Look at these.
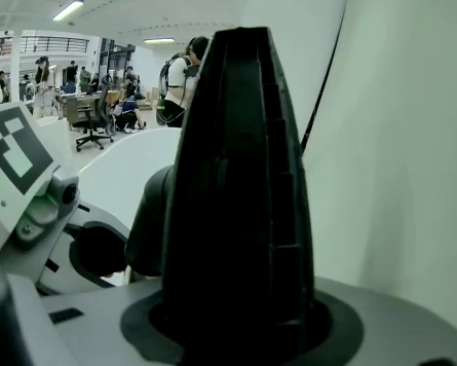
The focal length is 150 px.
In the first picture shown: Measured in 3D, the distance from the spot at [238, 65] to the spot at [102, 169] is 0.930 m.
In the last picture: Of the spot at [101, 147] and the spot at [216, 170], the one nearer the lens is the spot at [216, 170].
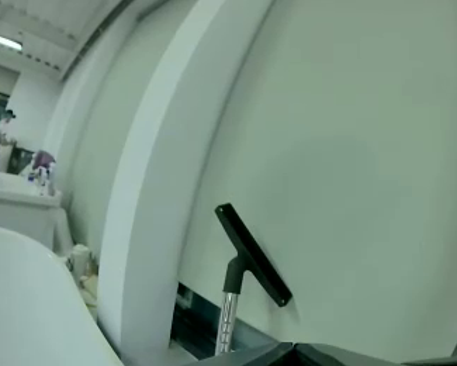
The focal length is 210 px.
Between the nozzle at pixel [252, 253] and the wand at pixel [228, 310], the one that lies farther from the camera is the nozzle.
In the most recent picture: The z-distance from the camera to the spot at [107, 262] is 0.644 m.
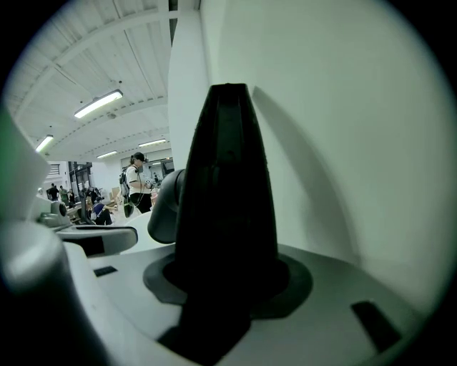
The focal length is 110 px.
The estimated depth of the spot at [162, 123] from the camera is 3.210 m.
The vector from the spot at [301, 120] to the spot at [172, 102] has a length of 0.554 m.
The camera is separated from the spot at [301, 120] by 0.069 m.
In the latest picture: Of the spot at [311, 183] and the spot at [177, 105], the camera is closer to the spot at [311, 183].
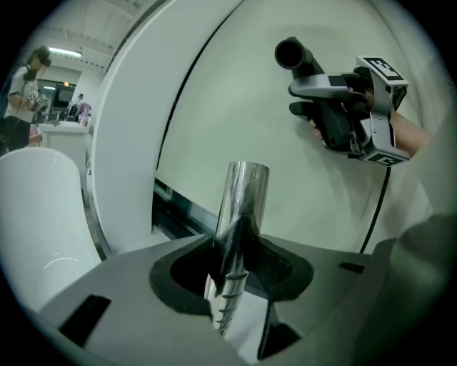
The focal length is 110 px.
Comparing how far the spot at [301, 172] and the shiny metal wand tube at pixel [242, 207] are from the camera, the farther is the spot at [301, 172].
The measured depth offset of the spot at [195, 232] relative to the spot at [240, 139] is 0.308 m.
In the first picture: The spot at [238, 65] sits 0.116 m from the camera.
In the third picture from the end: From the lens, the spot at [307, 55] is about 0.595 m away.
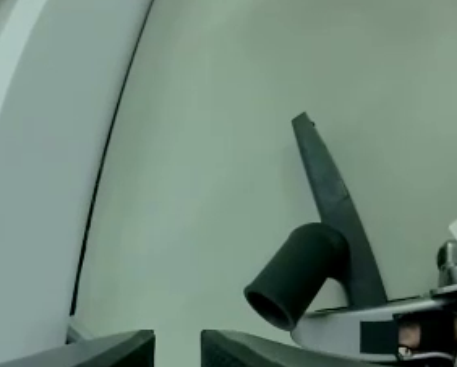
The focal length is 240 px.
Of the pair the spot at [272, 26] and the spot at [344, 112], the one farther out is the spot at [272, 26].
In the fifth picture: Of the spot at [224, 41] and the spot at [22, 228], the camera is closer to the spot at [22, 228].
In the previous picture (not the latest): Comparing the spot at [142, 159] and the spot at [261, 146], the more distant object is the spot at [142, 159].
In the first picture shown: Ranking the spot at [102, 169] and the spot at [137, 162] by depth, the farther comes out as the spot at [137, 162].
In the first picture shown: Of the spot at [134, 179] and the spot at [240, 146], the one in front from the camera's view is the spot at [240, 146].
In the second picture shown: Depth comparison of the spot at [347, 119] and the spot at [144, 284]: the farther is the spot at [144, 284].
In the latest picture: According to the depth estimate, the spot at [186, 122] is 0.350 m from the camera.
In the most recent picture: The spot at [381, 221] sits 0.248 m from the camera.
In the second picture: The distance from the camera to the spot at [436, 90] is 0.338 m.
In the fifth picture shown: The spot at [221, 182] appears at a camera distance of 0.314 m.
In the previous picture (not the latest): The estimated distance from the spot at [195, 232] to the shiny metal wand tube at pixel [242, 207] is 0.527 m.
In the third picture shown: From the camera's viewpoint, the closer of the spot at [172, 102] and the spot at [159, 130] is the spot at [172, 102].
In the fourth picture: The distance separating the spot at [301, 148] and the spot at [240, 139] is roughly 0.115 m.
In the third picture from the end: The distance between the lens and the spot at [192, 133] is 0.435 m.
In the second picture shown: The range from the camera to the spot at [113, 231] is 0.650 m.
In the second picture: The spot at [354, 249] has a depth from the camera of 0.365 m.
